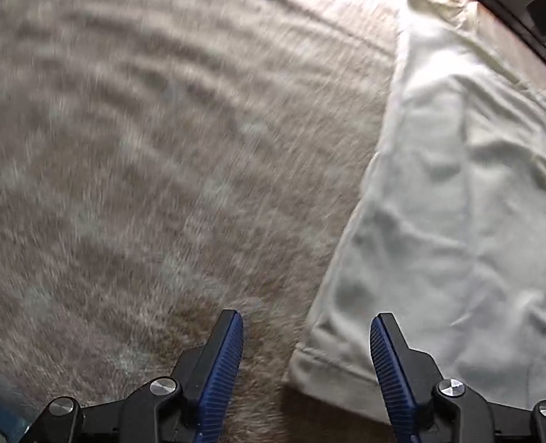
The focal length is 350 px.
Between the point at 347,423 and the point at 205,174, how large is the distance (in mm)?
125

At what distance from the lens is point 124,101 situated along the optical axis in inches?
6.35

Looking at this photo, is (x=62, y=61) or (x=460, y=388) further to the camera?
(x=62, y=61)

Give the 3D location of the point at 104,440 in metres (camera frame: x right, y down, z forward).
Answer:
(-0.042, 0.052, 0.065)

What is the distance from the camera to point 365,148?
190 mm

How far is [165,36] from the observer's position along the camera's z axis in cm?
18.8

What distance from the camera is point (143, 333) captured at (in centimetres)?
12.2

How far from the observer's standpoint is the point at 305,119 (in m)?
0.185

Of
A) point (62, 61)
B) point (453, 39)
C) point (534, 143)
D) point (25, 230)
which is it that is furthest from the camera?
point (453, 39)

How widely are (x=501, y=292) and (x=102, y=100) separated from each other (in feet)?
0.804

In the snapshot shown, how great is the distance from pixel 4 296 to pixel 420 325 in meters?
0.185

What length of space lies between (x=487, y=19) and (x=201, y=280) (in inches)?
21.84

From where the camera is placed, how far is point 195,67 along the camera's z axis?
183 mm

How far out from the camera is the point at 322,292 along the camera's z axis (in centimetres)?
14.0

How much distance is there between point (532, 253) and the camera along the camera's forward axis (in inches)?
7.73

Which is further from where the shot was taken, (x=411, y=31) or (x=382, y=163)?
(x=411, y=31)

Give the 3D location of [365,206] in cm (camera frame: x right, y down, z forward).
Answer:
(4.3, -0.7, 16.1)

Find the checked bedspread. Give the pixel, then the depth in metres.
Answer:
[103, 157], 0.146 metres
